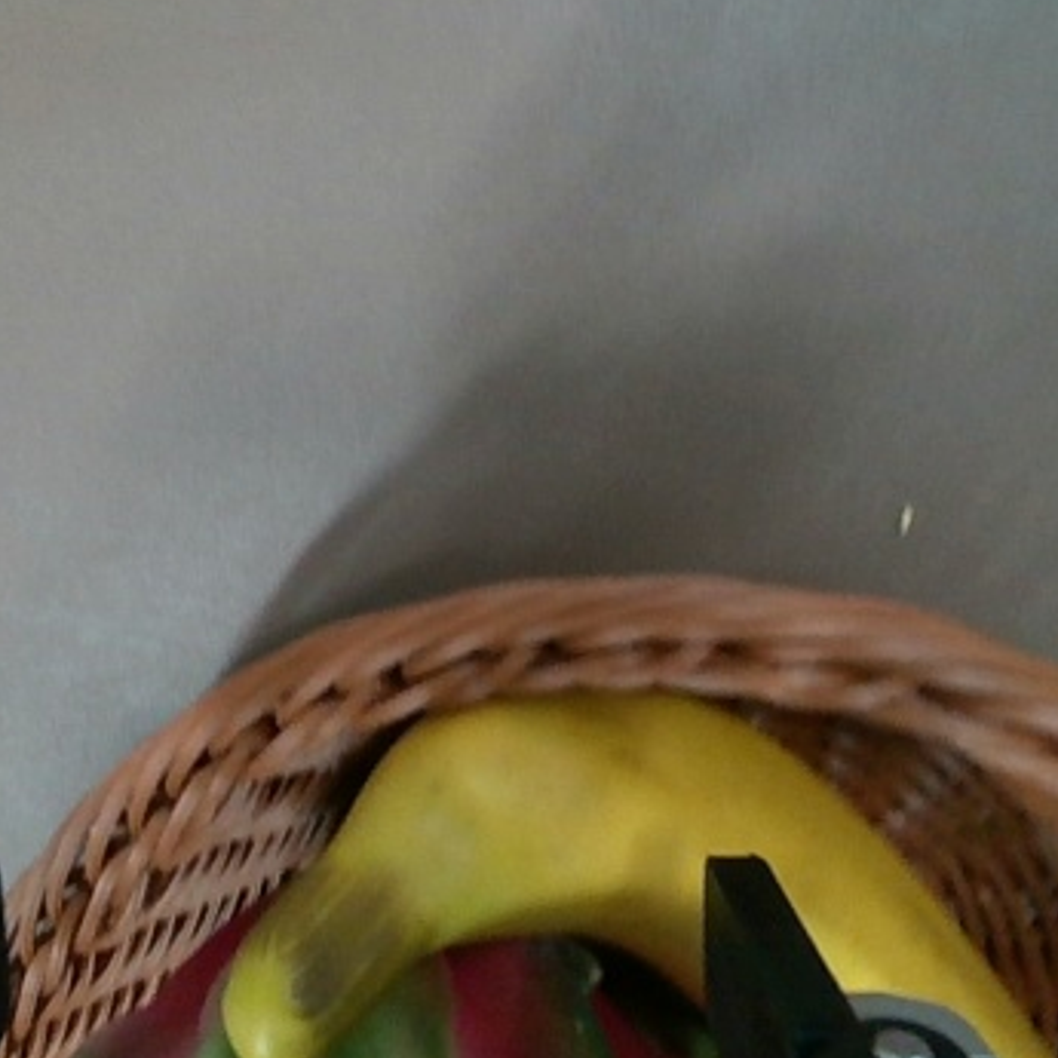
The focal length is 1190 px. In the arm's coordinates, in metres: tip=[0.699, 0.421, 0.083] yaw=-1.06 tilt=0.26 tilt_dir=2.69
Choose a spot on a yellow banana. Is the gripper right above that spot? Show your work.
Yellow banana: at (639, 826)
Spot straight below the gripper: (364, 858)
Error right in the image ≈ 0.038 m
Error up in the image ≈ 0.000 m
Image right, in the arm's axes = (cos(yaw), sin(yaw)) = (cos(-1.06), sin(-1.06)) = (0.489, -0.872)
Image up, in the arm's axes = (-sin(yaw), cos(yaw)) = (0.872, 0.489)
Move = error right × image right + error up × image up = 0.038 × (0.489, -0.872) + 0.000 × (0.872, 0.489) = (0.019, -0.033) m
New position = tip + move = (0.699, 0.421) + (0.019, -0.033) = (0.718, 0.388) m
Distance to move = √(0.019² + (-0.033)²) = 0.038 m
Lined up (within 0.02 m)? 0.038 ≥ 0.02, so no
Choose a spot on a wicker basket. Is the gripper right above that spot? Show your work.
Wicker basket: at (458, 642)
Spot straight below the gripper: (364, 858)
Error right in the image ≈ 0.011 m
Error up in the image ≈ 0.027 m
Image right, in the arm's axes = (cos(yaw), sin(yaw)) = (cos(-1.06), sin(-1.06)) = (0.489, -0.872)
Image up, in the arm's axes = (-sin(yaw), cos(yaw)) = (0.872, 0.489)
Move = error right × image right + error up × image up = 0.011 × (0.489, -0.872) + 0.027 × (0.872, 0.489) = (0.029, 0.004) m
New position = tip + move = (0.699, 0.421) + (0.029, 0.004) = (0.728, 0.425) m
Distance to move = √(0.029² + 0.004²) = 0.029 m
Lined up (within 0.02 m)? 0.029 ≥ 0.02, so no
